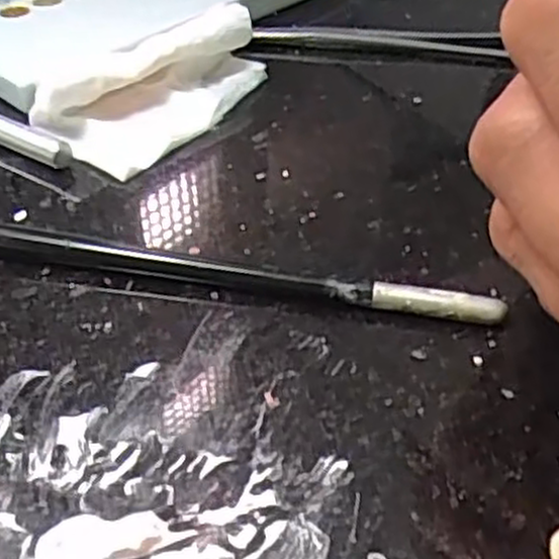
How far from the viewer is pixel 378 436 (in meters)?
0.155

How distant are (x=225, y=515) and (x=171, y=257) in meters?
0.065

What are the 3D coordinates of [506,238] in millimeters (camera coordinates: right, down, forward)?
(40, -7, 145)

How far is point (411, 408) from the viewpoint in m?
0.160

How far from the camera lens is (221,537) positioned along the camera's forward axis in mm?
138

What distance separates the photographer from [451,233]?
201 millimetres

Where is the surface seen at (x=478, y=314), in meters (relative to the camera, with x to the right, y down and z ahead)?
(0.043, 0.007, 0.174)

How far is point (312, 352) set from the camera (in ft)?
0.560

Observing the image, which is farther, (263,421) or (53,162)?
(53,162)

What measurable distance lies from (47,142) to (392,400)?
0.400 feet

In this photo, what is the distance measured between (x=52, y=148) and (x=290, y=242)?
0.240ft

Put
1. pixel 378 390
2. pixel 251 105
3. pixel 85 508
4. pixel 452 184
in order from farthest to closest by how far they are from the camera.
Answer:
pixel 251 105
pixel 452 184
pixel 378 390
pixel 85 508

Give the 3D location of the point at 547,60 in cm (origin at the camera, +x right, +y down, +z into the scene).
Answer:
(3.8, -3.1, 11.6)

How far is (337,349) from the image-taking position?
171 mm

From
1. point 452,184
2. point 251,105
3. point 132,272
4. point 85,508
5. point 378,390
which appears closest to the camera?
point 85,508

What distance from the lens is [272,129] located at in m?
0.236

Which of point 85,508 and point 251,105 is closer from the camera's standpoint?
point 85,508

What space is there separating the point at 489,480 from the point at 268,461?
0.131ft

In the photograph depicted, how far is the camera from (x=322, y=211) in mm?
207

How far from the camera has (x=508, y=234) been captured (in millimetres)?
144

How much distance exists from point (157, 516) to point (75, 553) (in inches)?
0.59

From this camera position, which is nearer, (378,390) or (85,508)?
(85,508)

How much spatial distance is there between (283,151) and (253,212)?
0.030m
